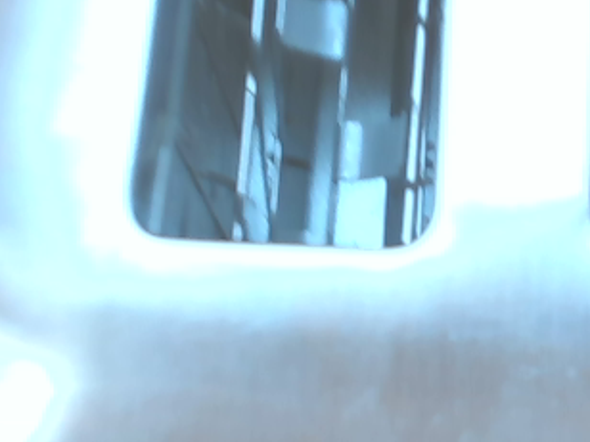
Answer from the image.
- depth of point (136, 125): 147 mm
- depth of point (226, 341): 136 mm
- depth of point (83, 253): 141 mm
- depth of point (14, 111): 148 mm
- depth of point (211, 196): 180 mm
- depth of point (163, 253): 140 mm
